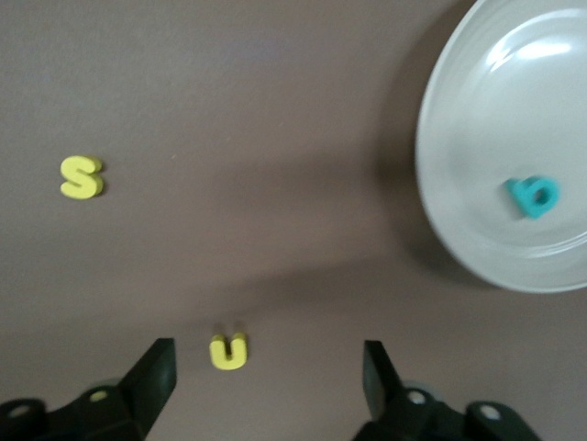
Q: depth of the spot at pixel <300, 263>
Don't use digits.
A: twenty-four centimetres
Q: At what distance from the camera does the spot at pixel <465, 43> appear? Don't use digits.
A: nineteen centimetres
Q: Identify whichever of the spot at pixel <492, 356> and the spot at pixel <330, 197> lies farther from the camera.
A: the spot at pixel <492, 356>
